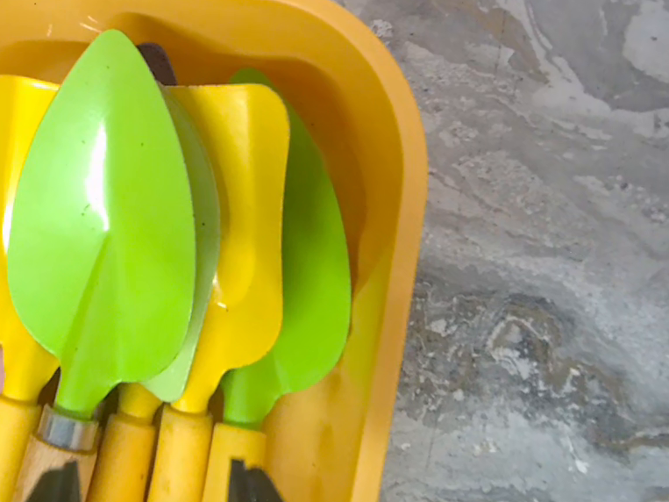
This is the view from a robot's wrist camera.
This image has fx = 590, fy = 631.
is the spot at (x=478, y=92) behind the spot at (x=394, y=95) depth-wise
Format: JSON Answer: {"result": true}
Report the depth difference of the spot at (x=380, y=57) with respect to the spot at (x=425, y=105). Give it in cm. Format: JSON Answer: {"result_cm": -6.7}
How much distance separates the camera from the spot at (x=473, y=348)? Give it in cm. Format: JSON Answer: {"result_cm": 22.2}
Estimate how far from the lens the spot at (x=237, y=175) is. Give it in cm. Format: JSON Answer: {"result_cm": 18.0}
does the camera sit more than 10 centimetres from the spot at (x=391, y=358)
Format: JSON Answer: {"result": true}
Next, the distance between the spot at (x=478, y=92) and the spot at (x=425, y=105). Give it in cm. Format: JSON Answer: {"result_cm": 1.7}
